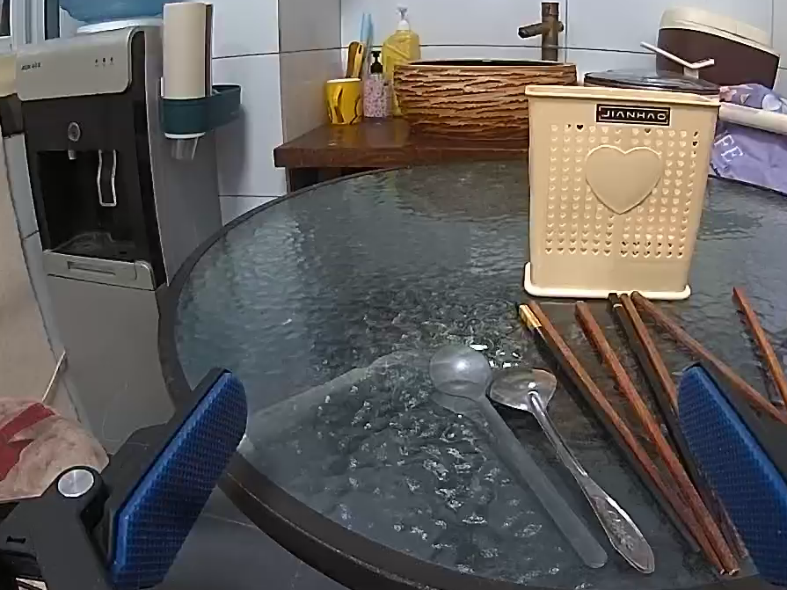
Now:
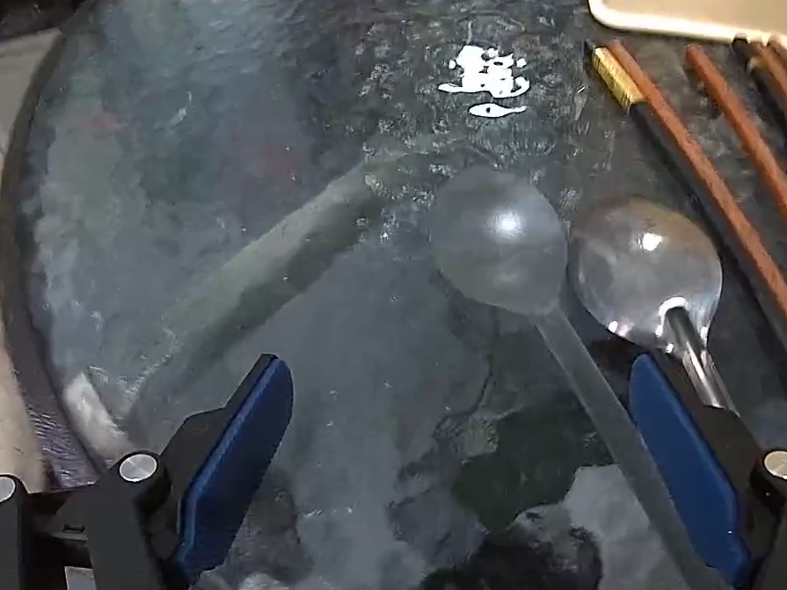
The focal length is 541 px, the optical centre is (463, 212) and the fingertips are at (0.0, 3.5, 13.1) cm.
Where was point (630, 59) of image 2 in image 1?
[538, 308]
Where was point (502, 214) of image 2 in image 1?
[456, 360]
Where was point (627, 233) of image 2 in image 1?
[522, 382]
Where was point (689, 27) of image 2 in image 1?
[582, 292]
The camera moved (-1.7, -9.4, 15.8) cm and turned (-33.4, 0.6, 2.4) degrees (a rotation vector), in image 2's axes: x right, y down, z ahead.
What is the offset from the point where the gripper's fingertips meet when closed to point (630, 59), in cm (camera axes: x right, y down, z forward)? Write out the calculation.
In image 1: (538, 308)
Lens distortion: too large to triangulate
Estimated depth ≈ 19.6 cm
Right of the camera ≈ 6.5 cm
Down from the camera ≈ -5.9 cm
Offset = (right, down, depth) − fingertips = (6.5, -5.9, 19.6) − (0.0, 3.5, 13.1) = (6.5, -9.4, 6.5) cm
Is that point where the fingertips would close? no
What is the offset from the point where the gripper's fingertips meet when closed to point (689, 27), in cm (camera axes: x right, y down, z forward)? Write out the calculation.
In image 1: (582, 292)
Lens distortion: too large to triangulate
Estimated depth ≈ 21.6 cm
Right of the camera ≈ 10.1 cm
Down from the camera ≈ -8.3 cm
Offset = (right, down, depth) − fingertips = (10.1, -8.3, 21.6) − (0.0, 3.5, 13.1) = (10.1, -11.8, 8.5) cm
Is that point where the fingertips would close? no
